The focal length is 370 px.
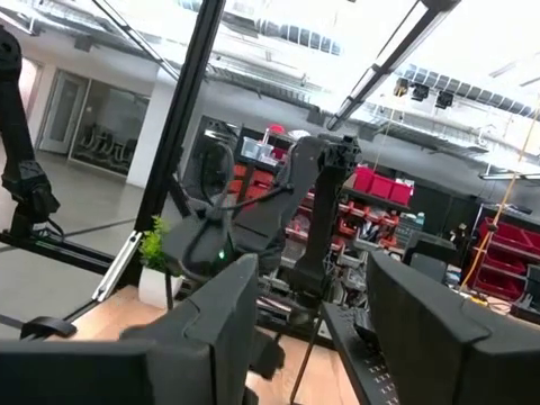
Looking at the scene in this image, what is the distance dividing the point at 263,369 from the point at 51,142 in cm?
531.4

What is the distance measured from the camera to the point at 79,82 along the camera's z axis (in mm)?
4738

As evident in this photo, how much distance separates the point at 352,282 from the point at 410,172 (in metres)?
2.72

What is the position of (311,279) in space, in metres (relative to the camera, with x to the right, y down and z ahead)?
(0.081, 0.152, 0.717)

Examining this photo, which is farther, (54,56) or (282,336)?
(54,56)

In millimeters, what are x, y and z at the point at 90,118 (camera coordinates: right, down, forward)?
(-2349, -1097, 4781)

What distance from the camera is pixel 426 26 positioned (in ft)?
7.29

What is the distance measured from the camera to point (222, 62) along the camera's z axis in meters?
4.65

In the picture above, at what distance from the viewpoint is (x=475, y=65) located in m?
3.66

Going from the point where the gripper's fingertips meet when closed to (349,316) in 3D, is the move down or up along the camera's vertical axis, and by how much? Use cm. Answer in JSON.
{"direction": "down", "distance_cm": 12.1}

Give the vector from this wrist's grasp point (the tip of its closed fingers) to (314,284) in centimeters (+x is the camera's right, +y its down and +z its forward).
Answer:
(7.6, 14.1, 60.7)

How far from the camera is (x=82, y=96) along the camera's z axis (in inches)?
186.94

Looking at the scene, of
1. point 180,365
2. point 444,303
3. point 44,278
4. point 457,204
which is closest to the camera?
point 180,365

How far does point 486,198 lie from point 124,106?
4819 mm

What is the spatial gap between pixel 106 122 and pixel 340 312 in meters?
5.03

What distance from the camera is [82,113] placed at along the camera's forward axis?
4.76 m

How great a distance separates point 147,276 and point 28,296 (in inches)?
77.14

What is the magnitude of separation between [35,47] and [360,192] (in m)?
4.72

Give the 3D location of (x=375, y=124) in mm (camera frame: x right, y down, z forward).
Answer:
(1348, -1001, 4661)

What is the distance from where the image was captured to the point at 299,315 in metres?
0.74

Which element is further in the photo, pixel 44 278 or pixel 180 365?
pixel 44 278

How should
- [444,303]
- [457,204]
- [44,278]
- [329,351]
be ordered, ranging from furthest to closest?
[457,204], [44,278], [329,351], [444,303]

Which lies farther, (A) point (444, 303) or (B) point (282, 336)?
(B) point (282, 336)

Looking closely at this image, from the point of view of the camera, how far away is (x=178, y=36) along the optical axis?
14.332ft

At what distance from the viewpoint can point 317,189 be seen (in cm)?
64.0

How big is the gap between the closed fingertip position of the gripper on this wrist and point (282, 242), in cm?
35.7

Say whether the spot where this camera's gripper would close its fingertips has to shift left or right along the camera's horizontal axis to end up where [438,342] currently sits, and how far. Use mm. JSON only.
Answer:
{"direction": "right", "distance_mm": 19}
